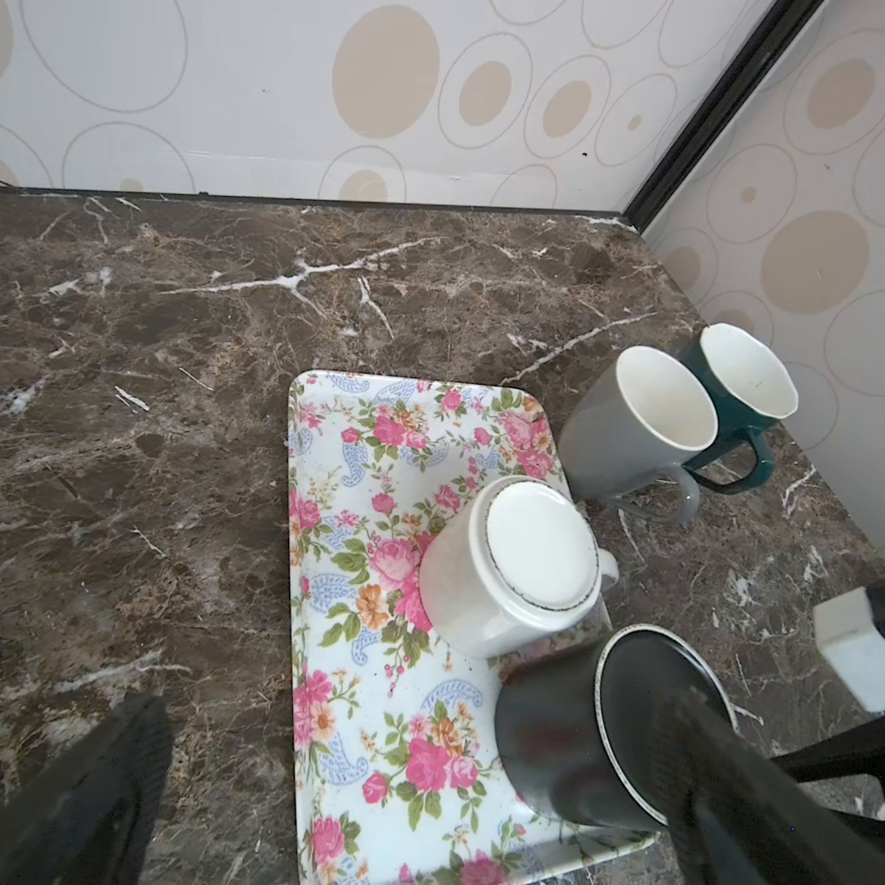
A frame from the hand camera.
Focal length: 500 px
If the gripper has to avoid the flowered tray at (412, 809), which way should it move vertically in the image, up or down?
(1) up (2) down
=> 1
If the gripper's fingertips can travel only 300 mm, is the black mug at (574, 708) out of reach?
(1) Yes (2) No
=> 2
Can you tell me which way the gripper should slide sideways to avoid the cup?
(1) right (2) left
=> 2
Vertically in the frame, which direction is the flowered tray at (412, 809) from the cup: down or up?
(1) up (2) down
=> 2
